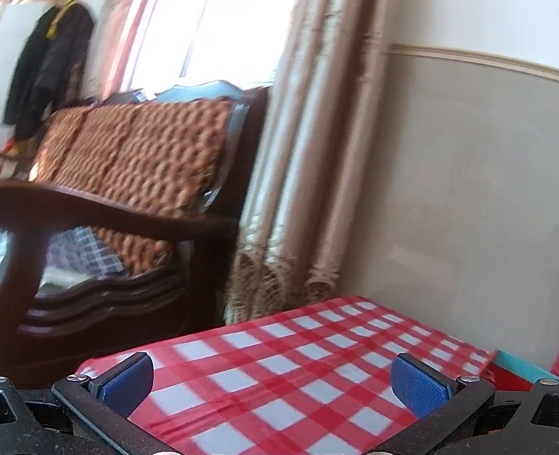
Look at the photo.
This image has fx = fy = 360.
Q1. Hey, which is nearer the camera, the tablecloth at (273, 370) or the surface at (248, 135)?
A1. The tablecloth at (273, 370)

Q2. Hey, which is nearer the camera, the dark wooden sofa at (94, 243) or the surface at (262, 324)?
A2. The surface at (262, 324)

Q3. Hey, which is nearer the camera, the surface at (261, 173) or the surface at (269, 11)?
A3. The surface at (261, 173)

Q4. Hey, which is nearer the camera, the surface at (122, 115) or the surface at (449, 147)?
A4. The surface at (449, 147)

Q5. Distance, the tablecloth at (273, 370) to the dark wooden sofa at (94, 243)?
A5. About 0.750 metres

